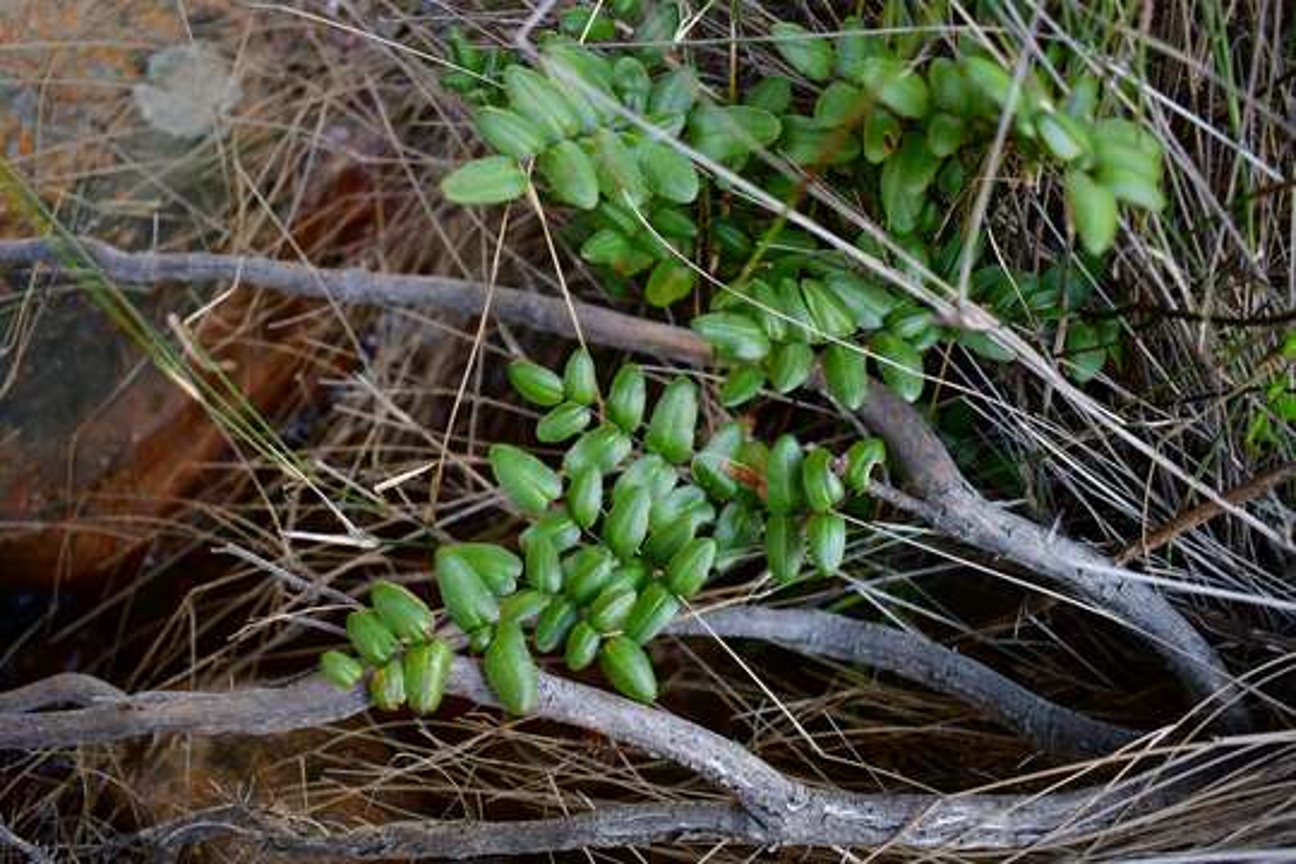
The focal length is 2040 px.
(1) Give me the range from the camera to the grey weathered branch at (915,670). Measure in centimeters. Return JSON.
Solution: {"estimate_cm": 49.5}
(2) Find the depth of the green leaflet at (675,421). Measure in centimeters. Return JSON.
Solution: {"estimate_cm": 44.4}
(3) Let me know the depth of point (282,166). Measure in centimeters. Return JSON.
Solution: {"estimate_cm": 60.5}
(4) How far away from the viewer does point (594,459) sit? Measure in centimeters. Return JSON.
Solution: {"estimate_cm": 44.2}
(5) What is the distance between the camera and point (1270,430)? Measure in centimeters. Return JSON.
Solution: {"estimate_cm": 45.1}
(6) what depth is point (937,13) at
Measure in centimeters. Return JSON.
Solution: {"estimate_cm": 42.8}
